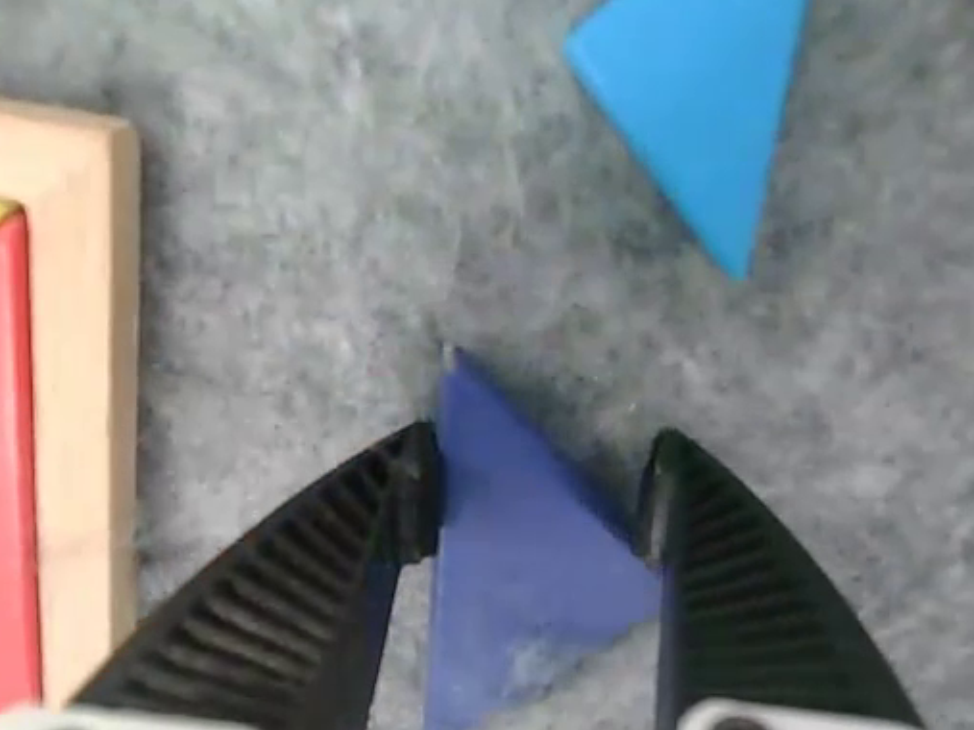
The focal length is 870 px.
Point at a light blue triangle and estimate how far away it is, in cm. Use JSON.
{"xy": [711, 68], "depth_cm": 9.3}
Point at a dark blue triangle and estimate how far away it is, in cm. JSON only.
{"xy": [519, 575], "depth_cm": 11.8}
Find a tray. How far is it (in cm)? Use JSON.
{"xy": [83, 394], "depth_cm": 10.9}
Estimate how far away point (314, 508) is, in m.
0.103
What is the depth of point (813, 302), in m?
0.110
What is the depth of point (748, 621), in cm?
8.9
